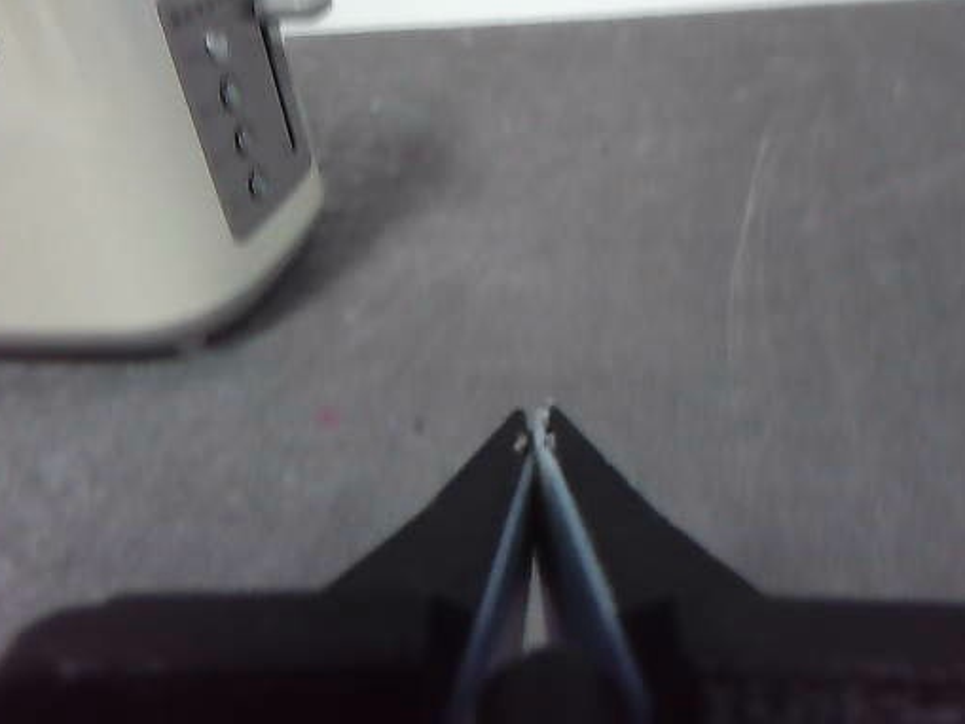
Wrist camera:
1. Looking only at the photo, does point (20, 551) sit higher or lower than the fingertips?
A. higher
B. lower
B. lower
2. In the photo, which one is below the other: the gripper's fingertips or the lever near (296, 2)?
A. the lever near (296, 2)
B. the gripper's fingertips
B. the gripper's fingertips
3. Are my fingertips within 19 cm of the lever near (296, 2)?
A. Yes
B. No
B. No
